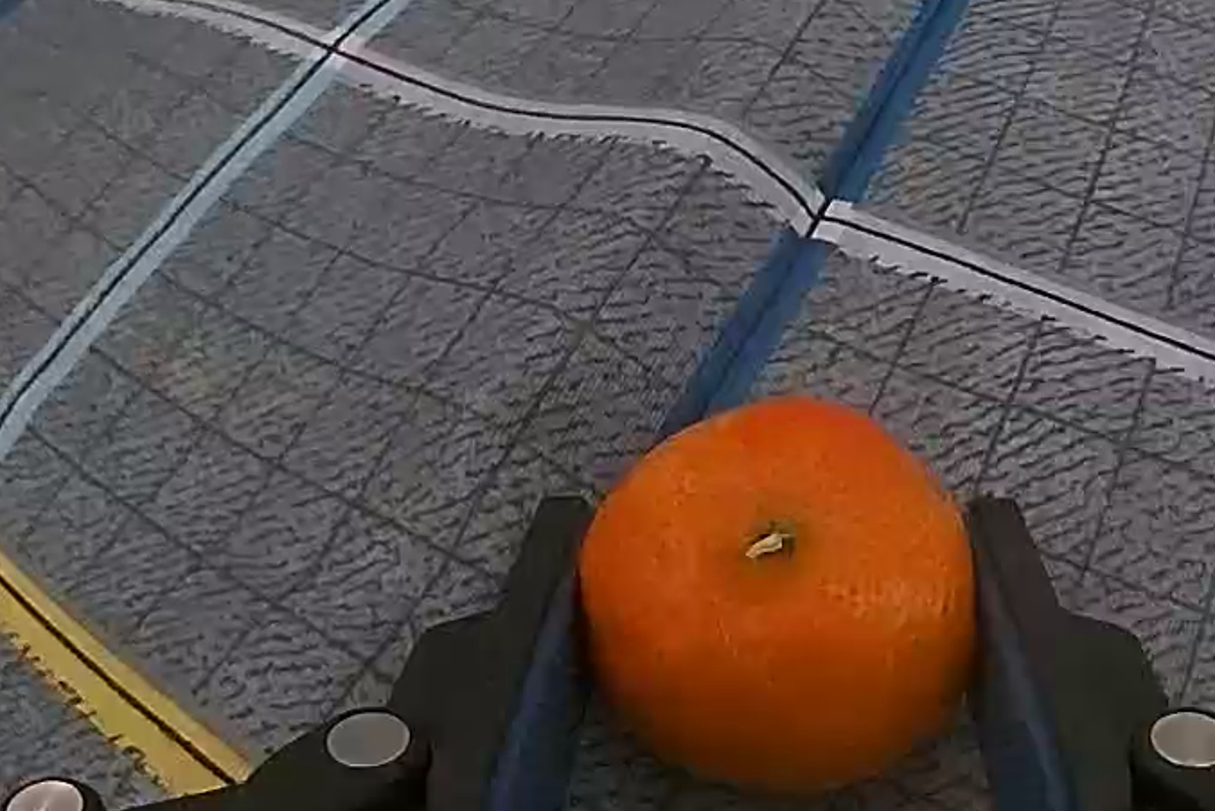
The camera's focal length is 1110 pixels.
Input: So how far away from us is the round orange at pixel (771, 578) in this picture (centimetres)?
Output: 9.5 centimetres
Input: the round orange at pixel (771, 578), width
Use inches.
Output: 1.4 inches
